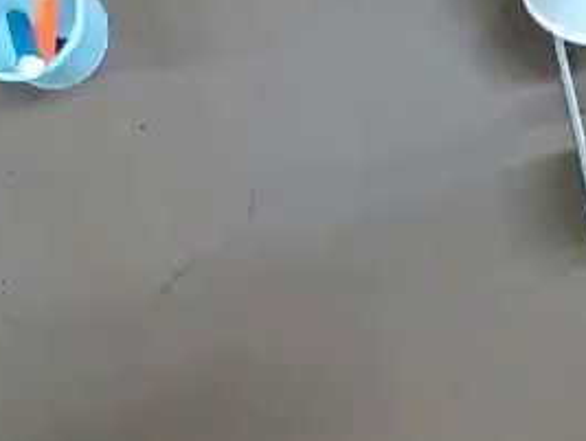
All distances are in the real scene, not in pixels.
Between point (44, 189) and point (573, 82), the distance is 40 centimeters.
The depth at point (44, 189) is 63 centimeters.
Straight-line distance, point (185, 152) to point (472, 75): 22 centimeters.
From where the picture was taken, point (196, 7) is about 62 centimeters away.
From the lens, point (422, 40) is about 62 centimeters away.
As far as I can tell, point (185, 152) is 62 centimeters from the camera.
The z-distance from the camera to point (330, 382) is 64 centimeters.
The camera is separated from point (472, 75) by 62 centimeters.
